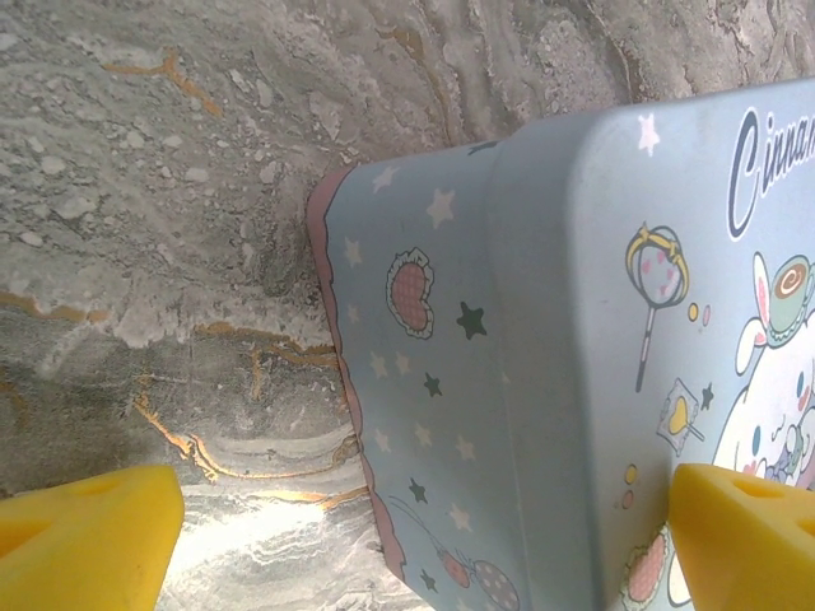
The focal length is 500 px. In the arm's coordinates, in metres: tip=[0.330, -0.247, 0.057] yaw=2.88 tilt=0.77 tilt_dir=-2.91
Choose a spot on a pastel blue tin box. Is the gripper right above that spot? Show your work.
Pastel blue tin box: pixel (535, 318)
Spot straight below the gripper: (308, 430)
Offset right in the picture ≈ 0.001 m
Offset up in the picture ≈ 0.034 m
Picture right, in the arm's axes = (cos(yaw), sin(yaw)) = (cos(2.88), sin(2.88)) = (-0.966, 0.259)
Picture up, in the arm's axes = (-sin(yaw), cos(yaw)) = (-0.259, -0.966)
Move = offset right × picture right + offset up × picture up = 0.001 × (-0.966, 0.259) + 0.034 × (-0.259, -0.966) = (-0.010, -0.033) m
New position = tip + move = (0.330, -0.247) + (-0.010, -0.033) = (0.320, -0.280) m
Distance to move = √((-0.010)² + (-0.033)²) = 0.034 m
Lined up (within 0.02 m)? 0.034 ≥ 0.02, so no
